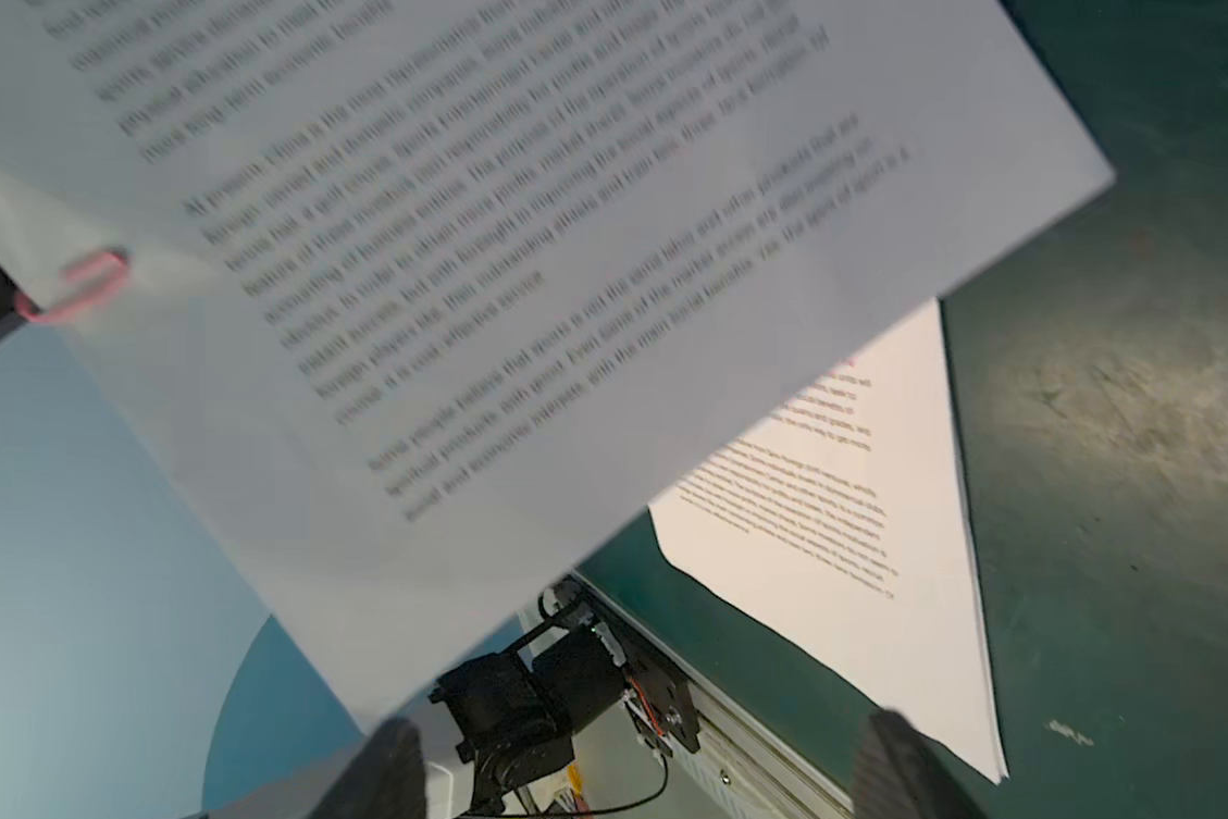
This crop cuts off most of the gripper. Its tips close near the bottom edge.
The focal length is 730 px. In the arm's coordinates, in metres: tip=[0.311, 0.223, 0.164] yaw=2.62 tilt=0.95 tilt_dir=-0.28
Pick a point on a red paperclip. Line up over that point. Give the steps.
Red paperclip: pixel (97, 275)
Spot straight below the gripper: (1181, 323)
Gap right in the picture ≈ -0.132 m
Gap up in the picture ≈ 0.017 m
Picture right, in the arm's axes = (cos(yaw), sin(yaw)) = (cos(2.62), sin(2.62)) = (-0.867, 0.498)
Picture up, in the arm's axes = (-sin(yaw), cos(yaw)) = (-0.498, -0.867)
Move = gap right × picture right + gap up × picture up = -0.132 × (-0.867, 0.498) + 0.017 × (-0.498, -0.867) = (0.106, -0.080) m
Goal = tip + move = (0.311, 0.223) + (0.106, -0.080) = (0.417, 0.143) m
Length of the move = √(0.106² + (-0.080)²) = 0.133 m
Lined up before moving (within 0.02 m)? 0.133 ≥ 0.02, so no
